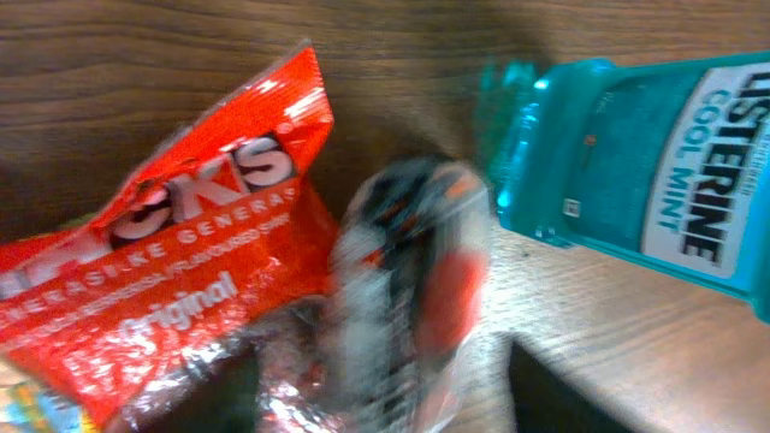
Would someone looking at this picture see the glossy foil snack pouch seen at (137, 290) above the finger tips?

yes

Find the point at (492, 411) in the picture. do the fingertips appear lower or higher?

higher

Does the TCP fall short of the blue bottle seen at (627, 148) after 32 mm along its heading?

yes

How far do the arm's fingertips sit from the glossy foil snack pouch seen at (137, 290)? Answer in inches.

2.6 in

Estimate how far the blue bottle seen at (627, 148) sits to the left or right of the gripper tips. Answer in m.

0.080 m right

